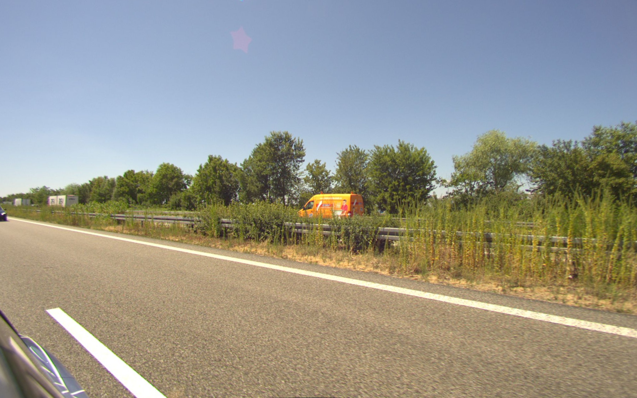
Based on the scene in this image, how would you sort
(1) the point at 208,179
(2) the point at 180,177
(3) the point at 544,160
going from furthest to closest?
(2) the point at 180,177 → (1) the point at 208,179 → (3) the point at 544,160

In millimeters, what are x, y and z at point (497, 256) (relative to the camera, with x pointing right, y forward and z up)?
(3664, 6586, -1128)

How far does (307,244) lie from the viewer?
1010cm

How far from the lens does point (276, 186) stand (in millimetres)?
42329

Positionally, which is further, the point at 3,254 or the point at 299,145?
the point at 299,145

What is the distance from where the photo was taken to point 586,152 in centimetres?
2387

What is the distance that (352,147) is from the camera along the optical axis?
130 feet

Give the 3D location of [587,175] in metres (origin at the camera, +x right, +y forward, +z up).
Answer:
(18.96, 22.89, 1.52)

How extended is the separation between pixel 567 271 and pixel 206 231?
11.9 meters

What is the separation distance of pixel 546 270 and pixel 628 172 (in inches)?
965

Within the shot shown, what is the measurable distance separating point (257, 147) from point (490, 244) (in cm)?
4065

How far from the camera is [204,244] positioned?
38.6 feet

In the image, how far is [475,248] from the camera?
6.86 m

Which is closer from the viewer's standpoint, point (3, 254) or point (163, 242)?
point (3, 254)

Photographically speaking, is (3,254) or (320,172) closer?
(3,254)

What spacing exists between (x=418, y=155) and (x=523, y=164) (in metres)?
9.24

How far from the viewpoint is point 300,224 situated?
1036cm

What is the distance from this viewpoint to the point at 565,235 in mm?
6466

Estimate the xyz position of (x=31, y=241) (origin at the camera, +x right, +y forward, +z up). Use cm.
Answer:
(-1137, 1335, -172)

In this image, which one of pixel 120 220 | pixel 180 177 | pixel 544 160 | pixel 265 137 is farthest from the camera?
pixel 180 177

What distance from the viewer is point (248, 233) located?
11991mm

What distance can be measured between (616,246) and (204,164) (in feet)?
176

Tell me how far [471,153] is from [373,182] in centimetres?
961
